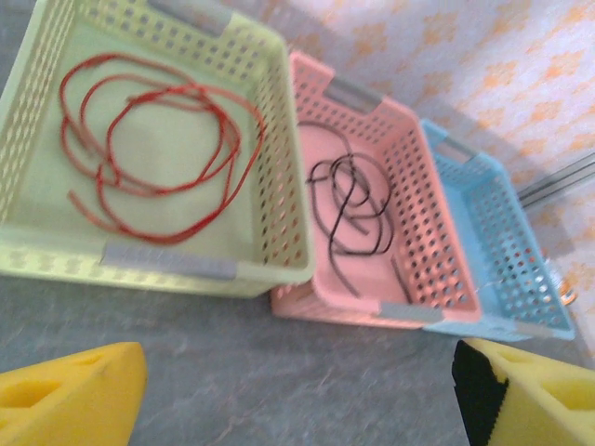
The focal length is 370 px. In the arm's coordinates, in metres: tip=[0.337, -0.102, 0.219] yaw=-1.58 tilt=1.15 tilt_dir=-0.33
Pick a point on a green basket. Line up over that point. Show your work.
Green basket: at (167, 263)
Going straight down, the gripper lands at: (119, 425)
Gap right in the image ~ -0.011 m (measured parallel to the ground, though from here the point appears right of the landing spot)
Gap up in the image ~ 0.077 m
Image right, in the arm's axes = (cos(yaw), sin(yaw)) = (cos(-1.58), sin(-1.58)) = (-0.009, -1.000)
Image up, in the arm's axes = (-sin(yaw), cos(yaw)) = (1.000, -0.009)
Move = gap right * image right + gap up * image up = -0.011 * (-0.009, -1.000) + 0.077 * (1.000, -0.009) = (0.077, 0.010) m
Goal = tip + move = (0.337, -0.102) + (0.077, 0.010) = (0.414, -0.092) m
Distance to move = sqrt(0.077**2 + 0.010**2) = 0.078 m
Already lined up (within 0.02 m)? 0.078 >= 0.02, so no
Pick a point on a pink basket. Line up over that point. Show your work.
Pink basket: at (423, 214)
Going straight down, the gripper lands at: (119, 425)
Gap right in the image ~ 0.285 m
Gap up in the image ~ 0.243 m
Image right, in the arm's axes = (cos(yaw), sin(yaw)) = (cos(-1.58), sin(-1.58)) = (-0.009, -1.000)
Image up, in the arm's axes = (-sin(yaw), cos(yaw)) = (1.000, -0.009)
Move = gap right * image right + gap up * image up = 0.285 * (-0.009, -1.000) + 0.243 * (1.000, -0.009) = (0.240, -0.287) m
Goal = tip + move = (0.337, -0.102) + (0.240, -0.287) = (0.577, -0.389) m
Distance to move = sqrt(0.240**2 + (-0.287)**2) = 0.374 m
Already lined up (within 0.02 m)? 0.374 >= 0.02, so no
